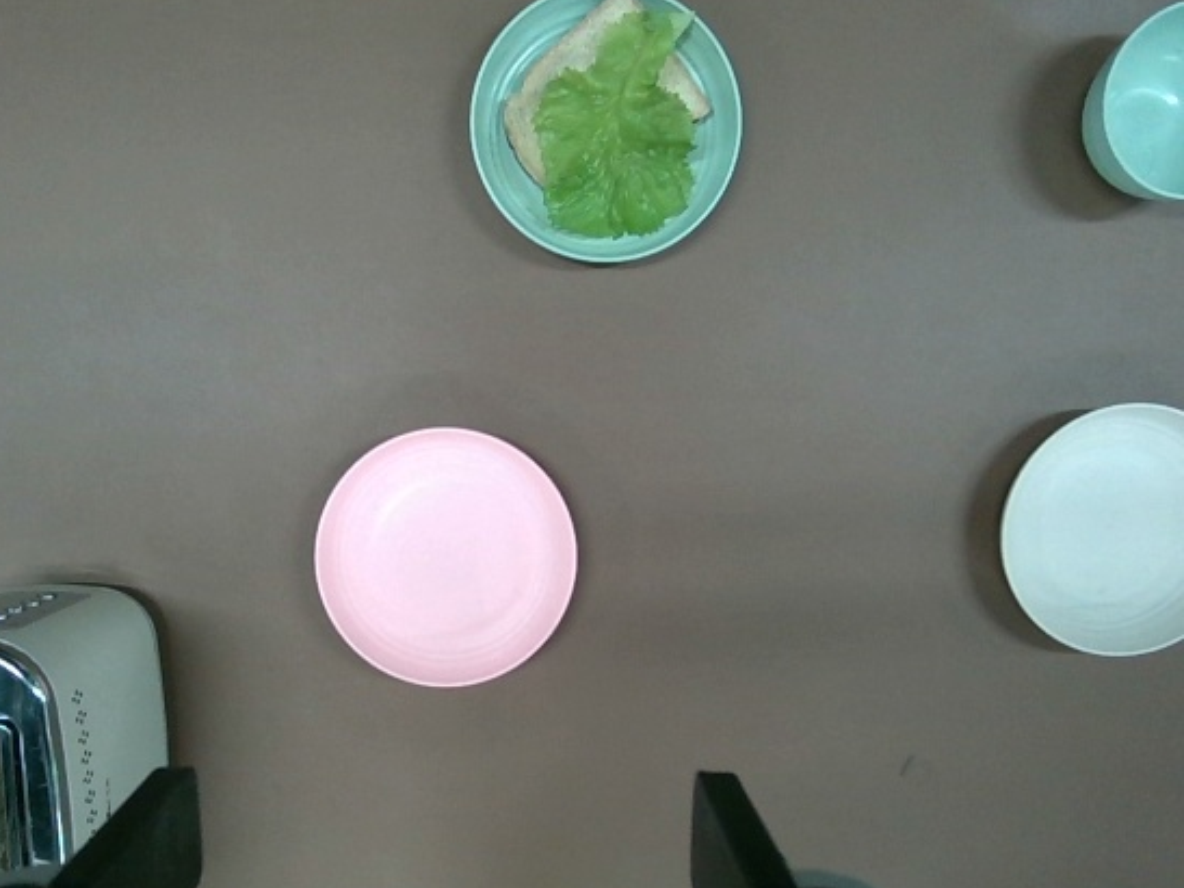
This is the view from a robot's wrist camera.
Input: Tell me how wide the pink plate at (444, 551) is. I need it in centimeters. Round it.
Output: Looks like 20 cm.
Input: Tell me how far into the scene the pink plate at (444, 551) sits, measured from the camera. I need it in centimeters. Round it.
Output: It's roughly 66 cm from the lens.
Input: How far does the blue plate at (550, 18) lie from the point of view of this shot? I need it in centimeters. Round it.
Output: Somewhere near 61 cm.
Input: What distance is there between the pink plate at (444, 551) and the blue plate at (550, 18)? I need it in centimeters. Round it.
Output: Roughly 40 cm.
